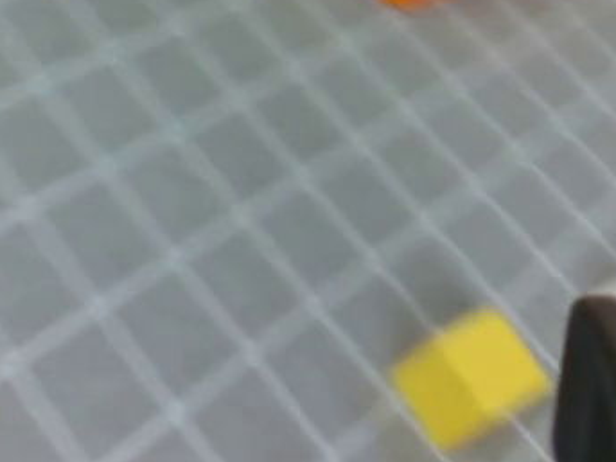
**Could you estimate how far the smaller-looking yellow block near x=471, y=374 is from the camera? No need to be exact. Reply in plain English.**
Along the camera's viewing axis, the smaller-looking yellow block near x=471, y=374 is 0.41 metres out.

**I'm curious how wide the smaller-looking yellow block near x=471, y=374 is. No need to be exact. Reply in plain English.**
The width of the smaller-looking yellow block near x=471, y=374 is 0.05 metres.

